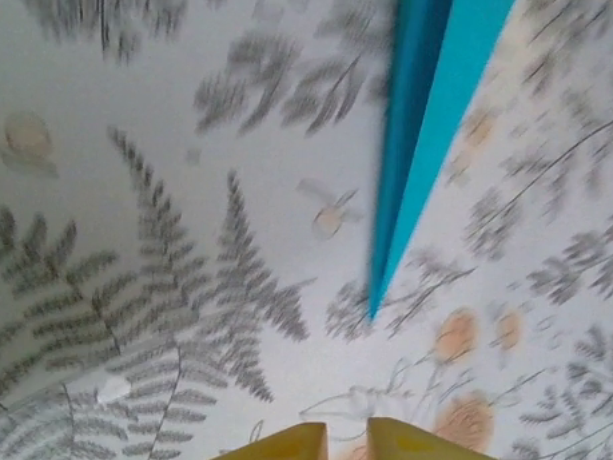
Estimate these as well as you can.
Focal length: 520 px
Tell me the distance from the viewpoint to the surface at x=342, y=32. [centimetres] 14.1
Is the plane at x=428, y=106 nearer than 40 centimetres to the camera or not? yep
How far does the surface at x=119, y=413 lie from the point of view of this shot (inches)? 4.8
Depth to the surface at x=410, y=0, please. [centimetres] 14.4
